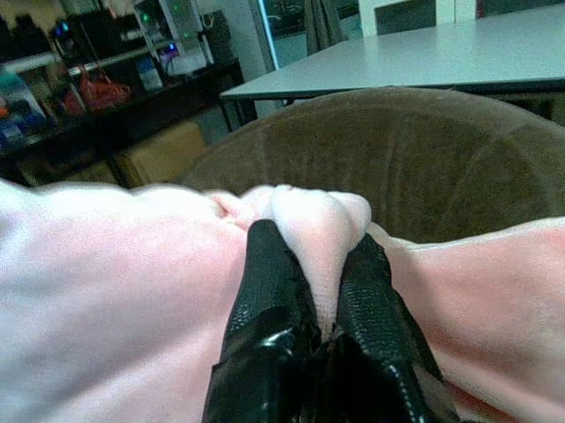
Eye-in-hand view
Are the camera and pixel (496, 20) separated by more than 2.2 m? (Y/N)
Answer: N
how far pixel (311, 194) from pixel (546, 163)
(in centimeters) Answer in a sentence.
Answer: The estimated distance from pixel (546, 163) to pixel (311, 194) is 47.5 cm.
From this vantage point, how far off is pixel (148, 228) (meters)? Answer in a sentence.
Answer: Relative to the camera, pixel (148, 228) sits at a depth of 0.104 m.
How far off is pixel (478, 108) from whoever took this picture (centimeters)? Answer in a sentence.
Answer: Pixel (478, 108) sits 55.1 cm from the camera.
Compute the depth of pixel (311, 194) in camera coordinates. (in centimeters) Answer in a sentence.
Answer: The depth of pixel (311, 194) is 8.0 cm.
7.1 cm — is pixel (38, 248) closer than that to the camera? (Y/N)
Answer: N
